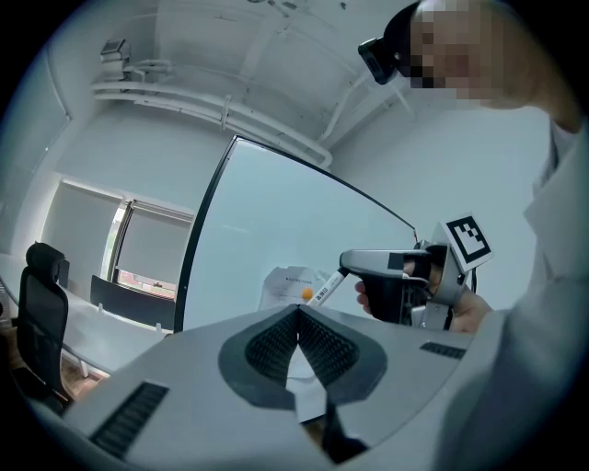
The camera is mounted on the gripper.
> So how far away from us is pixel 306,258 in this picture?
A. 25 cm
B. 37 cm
B.
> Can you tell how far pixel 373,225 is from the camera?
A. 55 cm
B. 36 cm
A.
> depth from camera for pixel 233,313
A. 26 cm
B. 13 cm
A.
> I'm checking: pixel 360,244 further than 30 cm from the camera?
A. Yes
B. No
A.
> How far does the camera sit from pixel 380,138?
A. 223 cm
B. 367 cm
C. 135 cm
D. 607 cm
C.
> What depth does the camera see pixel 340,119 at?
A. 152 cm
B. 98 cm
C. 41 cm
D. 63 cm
A.
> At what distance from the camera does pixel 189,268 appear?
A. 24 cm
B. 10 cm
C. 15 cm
A.
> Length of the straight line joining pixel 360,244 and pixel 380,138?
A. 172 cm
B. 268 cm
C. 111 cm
A.
